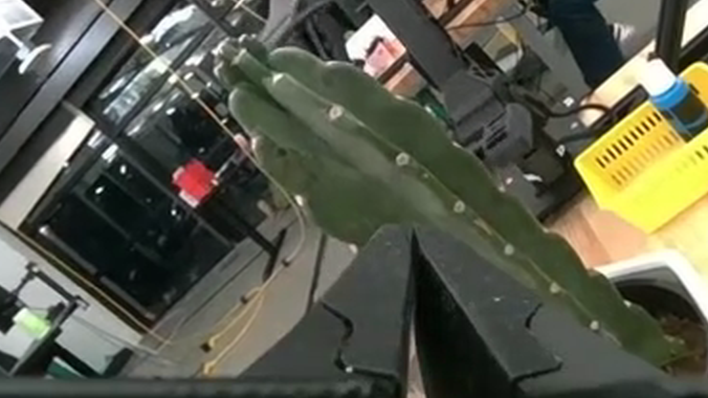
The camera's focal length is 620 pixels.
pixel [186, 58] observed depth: 4.46 meters
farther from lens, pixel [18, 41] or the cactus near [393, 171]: Pixel [18, 41]
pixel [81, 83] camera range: 4.49 meters
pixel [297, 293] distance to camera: 4.13 meters
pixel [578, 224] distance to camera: 0.67 meters
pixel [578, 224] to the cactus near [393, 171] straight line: 0.48 meters
